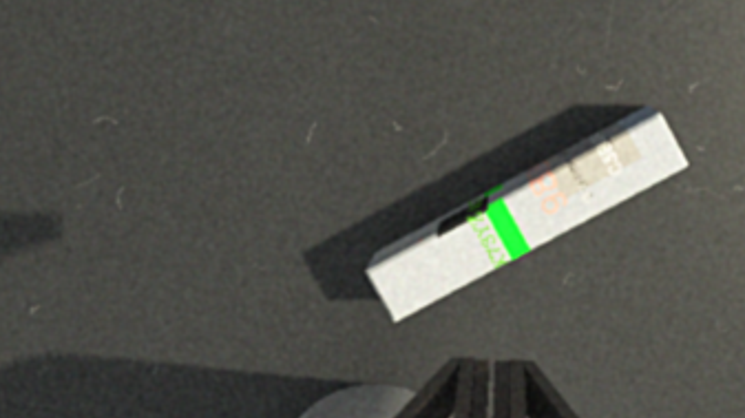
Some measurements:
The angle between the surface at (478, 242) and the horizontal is 0°.
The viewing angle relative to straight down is 13°.
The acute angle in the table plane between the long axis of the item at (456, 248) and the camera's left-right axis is 30°.
